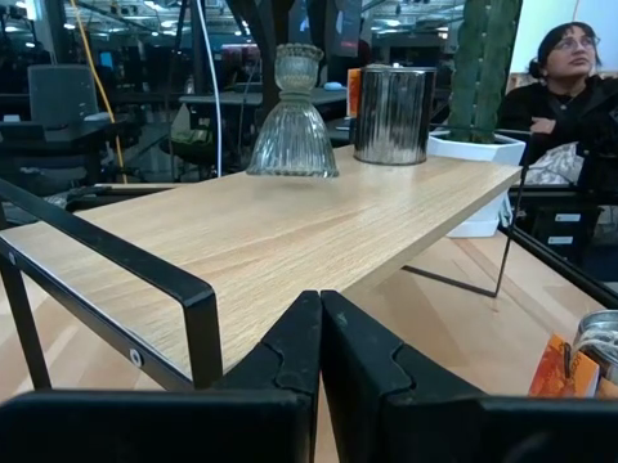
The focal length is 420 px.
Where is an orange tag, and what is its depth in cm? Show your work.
Location: (567, 372)
Endpoints: (540, 364), (596, 386)
Apparent size = √((596 - 540)² + (386 - 364)²) = 60 px
True size ≈ 3.8 cm
Depth = focal length × true size / apparent size = 420 × 3.8 / 60 = 26.6 cm
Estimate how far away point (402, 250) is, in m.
0.217
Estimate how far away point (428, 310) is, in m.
0.440
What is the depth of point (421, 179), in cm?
35.8
